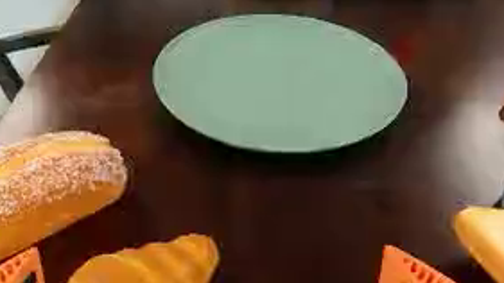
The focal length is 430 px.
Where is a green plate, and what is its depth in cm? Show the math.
Location: (260, 81)
Endpoints: (155, 83), (406, 83)
Apparent span = 406 − 155 = 251 px
Real span ≈ 24.9 cm
Distance = focal length × real span / apparent span = 430 × 24.9 / 251 = 42.7 cm
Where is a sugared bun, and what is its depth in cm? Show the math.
Location: (29, 188)
Endpoints: (2, 147), (46, 235)
Apparent span = √((46 − 2)² + (235 − 147)²) = 98 px
Real span ≈ 6.7 cm
Distance = focal length × real span / apparent span = 430 × 6.7 / 98 = 29.4 cm
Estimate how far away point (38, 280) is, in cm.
17.7
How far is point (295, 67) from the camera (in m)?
0.459
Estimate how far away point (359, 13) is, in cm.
56.8
